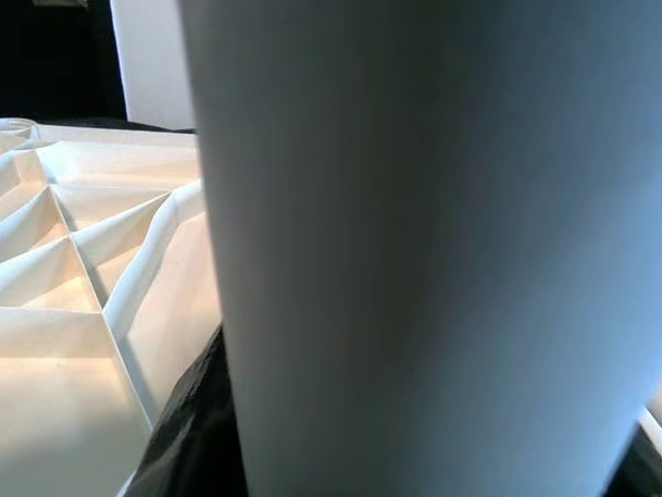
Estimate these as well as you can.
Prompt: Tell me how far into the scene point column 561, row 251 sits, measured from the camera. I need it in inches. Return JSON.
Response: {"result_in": 2.0}

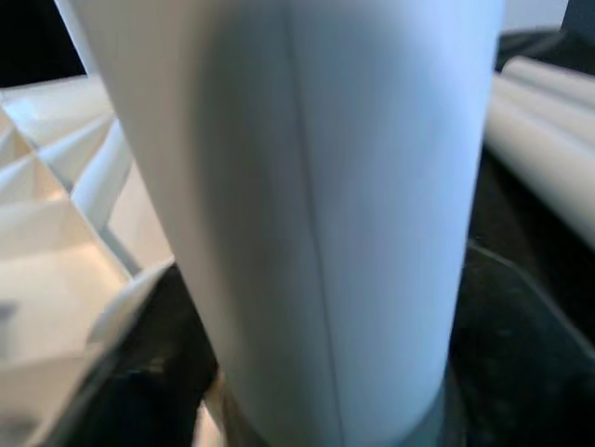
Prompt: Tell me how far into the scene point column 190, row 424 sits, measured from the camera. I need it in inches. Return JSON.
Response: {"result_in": 2.5}

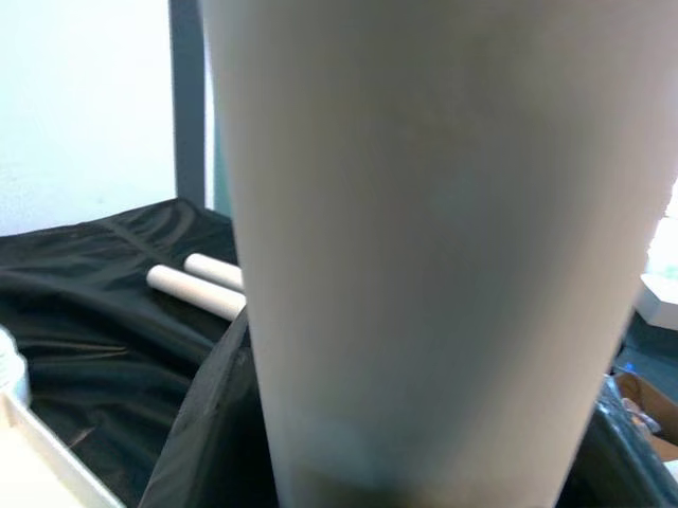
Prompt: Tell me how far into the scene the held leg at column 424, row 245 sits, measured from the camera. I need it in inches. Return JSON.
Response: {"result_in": 1.9}

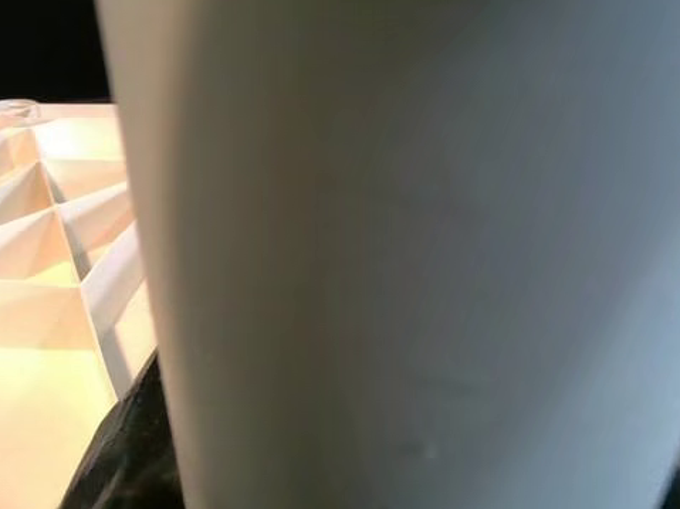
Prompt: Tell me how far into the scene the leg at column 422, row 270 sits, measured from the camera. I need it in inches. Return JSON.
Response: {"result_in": 1.9}

